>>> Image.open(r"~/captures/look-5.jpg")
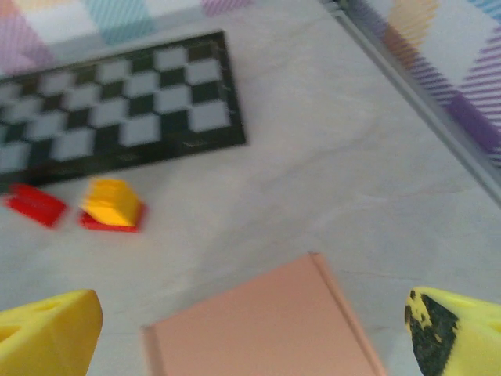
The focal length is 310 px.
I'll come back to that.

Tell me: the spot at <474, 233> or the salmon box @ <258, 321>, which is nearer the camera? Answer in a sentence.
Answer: Of the spot at <474, 233> and the salmon box @ <258, 321>, the one in front from the camera's view is the salmon box @ <258, 321>.
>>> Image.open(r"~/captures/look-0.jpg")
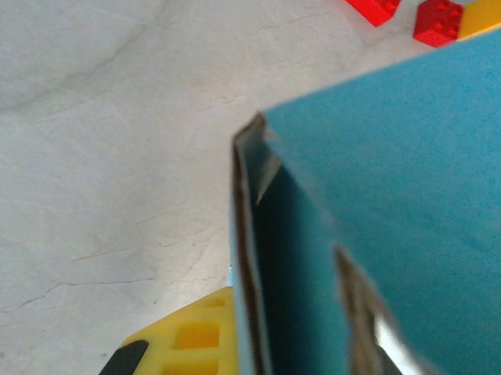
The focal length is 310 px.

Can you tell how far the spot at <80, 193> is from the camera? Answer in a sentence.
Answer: From the lens, the spot at <80, 193> is about 20.5 centimetres away.
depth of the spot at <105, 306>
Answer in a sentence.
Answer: Along the camera's viewing axis, the spot at <105, 306> is 21.4 centimetres out.
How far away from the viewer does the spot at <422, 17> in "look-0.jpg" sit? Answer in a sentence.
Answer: The spot at <422, 17> in "look-0.jpg" appears at a camera distance of 28.0 centimetres.
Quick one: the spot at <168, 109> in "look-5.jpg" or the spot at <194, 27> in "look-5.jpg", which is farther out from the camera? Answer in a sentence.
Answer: Between the spot at <194, 27> in "look-5.jpg" and the spot at <168, 109> in "look-5.jpg", the object deeper in the scene is the spot at <194, 27> in "look-5.jpg".
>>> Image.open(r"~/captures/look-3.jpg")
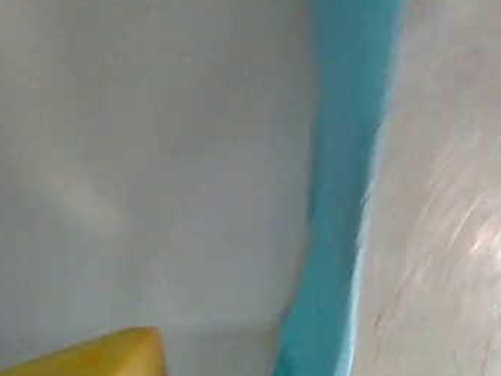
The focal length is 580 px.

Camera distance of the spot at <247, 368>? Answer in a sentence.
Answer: The camera is separated from the spot at <247, 368> by 19.0 centimetres.
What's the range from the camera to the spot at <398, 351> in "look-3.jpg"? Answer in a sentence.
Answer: The camera is separated from the spot at <398, 351> in "look-3.jpg" by 19.3 centimetres.
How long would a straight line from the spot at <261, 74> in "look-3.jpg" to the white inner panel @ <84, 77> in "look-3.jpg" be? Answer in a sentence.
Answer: Between the spot at <261, 74> in "look-3.jpg" and the white inner panel @ <84, 77> in "look-3.jpg", the distance is 3.2 centimetres.
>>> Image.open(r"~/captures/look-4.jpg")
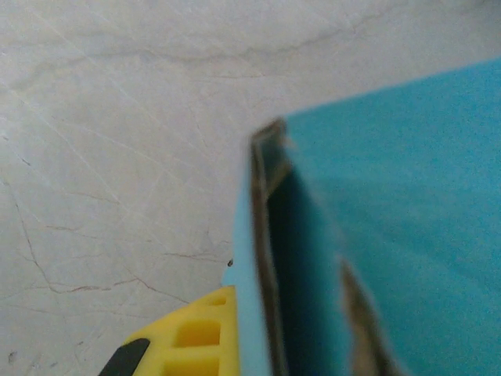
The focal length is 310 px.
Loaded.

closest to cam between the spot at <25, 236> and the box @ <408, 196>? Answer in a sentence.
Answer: For the spot at <25, 236> versus the box @ <408, 196>, closer to the camera is the spot at <25, 236>.
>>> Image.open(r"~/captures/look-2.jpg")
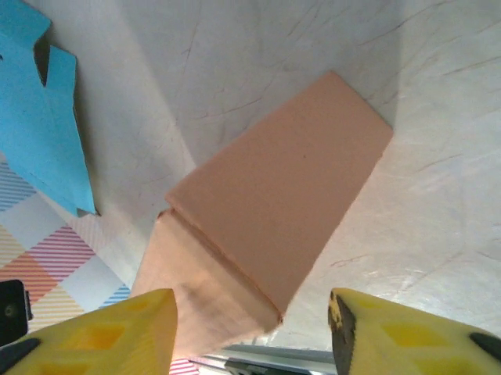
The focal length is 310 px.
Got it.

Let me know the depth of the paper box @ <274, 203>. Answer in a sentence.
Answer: The range from the camera to the paper box @ <274, 203> is 8.8 centimetres.
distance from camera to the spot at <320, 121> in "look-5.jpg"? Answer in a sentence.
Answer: From the lens, the spot at <320, 121> in "look-5.jpg" is about 37.5 centimetres away.
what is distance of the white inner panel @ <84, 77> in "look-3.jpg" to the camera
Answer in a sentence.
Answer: The picture puts the white inner panel @ <84, 77> in "look-3.jpg" at a depth of 10.9 centimetres.
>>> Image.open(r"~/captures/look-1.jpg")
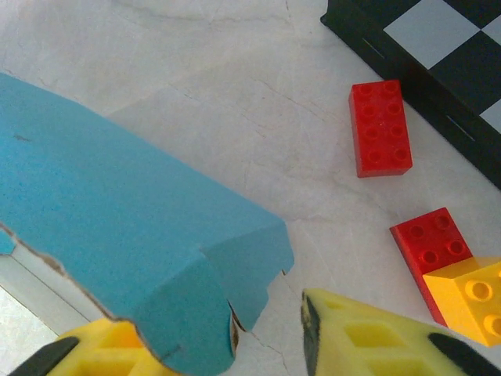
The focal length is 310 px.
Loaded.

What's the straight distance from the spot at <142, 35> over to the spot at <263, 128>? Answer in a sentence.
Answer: Between the spot at <142, 35> and the spot at <263, 128>, the distance is 15.0 centimetres.
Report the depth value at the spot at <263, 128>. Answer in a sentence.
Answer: The spot at <263, 128> sits 24.1 centimetres from the camera.
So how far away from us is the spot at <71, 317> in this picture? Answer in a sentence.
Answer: The spot at <71, 317> lies at roughly 23.6 centimetres from the camera.
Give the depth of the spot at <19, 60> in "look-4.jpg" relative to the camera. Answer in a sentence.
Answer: The camera's distance to the spot at <19, 60> in "look-4.jpg" comes out to 15.6 centimetres.
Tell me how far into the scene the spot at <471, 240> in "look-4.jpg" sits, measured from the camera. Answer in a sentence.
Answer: The scene depth at the spot at <471, 240> in "look-4.jpg" is 16.3 centimetres.
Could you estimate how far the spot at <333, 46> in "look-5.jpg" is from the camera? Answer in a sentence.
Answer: The distance from the camera to the spot at <333, 46> in "look-5.jpg" is 44.6 centimetres.
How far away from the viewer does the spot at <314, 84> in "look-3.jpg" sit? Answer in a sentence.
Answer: In camera coordinates, the spot at <314, 84> in "look-3.jpg" has a depth of 11.1 centimetres.
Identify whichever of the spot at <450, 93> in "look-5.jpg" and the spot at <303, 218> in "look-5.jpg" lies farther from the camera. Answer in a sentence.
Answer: Of the pair the spot at <450, 93> in "look-5.jpg" and the spot at <303, 218> in "look-5.jpg", the one farther out is the spot at <450, 93> in "look-5.jpg".
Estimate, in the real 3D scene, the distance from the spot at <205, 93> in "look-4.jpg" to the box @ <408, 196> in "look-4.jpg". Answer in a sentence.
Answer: The vector from the spot at <205, 93> in "look-4.jpg" to the box @ <408, 196> in "look-4.jpg" has a length of 12.4 centimetres.
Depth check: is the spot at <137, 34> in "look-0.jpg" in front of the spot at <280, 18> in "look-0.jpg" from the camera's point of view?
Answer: Yes.
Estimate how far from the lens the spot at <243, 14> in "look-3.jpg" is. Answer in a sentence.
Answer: The z-distance from the camera to the spot at <243, 14> in "look-3.jpg" is 9.9 centimetres.
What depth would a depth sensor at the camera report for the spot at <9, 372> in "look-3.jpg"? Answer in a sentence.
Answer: The range from the camera to the spot at <9, 372> in "look-3.jpg" is 8.3 centimetres.
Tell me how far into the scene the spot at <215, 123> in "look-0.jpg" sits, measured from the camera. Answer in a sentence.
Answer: Along the camera's viewing axis, the spot at <215, 123> in "look-0.jpg" is 23.2 centimetres out.
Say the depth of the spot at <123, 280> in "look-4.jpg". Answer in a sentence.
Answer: The spot at <123, 280> in "look-4.jpg" appears at a camera distance of 13.7 centimetres.
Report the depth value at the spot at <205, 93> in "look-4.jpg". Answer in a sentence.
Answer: The spot at <205, 93> in "look-4.jpg" appears at a camera distance of 16.6 centimetres.
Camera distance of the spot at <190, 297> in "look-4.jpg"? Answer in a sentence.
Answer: The camera's distance to the spot at <190, 297> in "look-4.jpg" comes out to 13.9 centimetres.
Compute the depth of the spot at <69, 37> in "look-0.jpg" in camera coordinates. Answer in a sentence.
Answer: The camera is separated from the spot at <69, 37> in "look-0.jpg" by 19.7 centimetres.
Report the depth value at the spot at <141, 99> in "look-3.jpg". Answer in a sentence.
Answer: Looking through the camera, the spot at <141, 99> in "look-3.jpg" is about 11.3 centimetres away.
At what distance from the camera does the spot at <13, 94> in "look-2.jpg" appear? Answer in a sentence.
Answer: The camera sees the spot at <13, 94> in "look-2.jpg" at a depth of 29.1 centimetres.
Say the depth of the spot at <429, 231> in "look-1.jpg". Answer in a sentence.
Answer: From the lens, the spot at <429, 231> in "look-1.jpg" is about 18.5 centimetres away.
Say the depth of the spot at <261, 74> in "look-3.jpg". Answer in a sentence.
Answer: Along the camera's viewing axis, the spot at <261, 74> in "look-3.jpg" is 10.9 centimetres out.
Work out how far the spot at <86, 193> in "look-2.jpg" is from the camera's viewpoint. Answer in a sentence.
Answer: The estimated depth of the spot at <86, 193> in "look-2.jpg" from the camera is 37.1 centimetres.
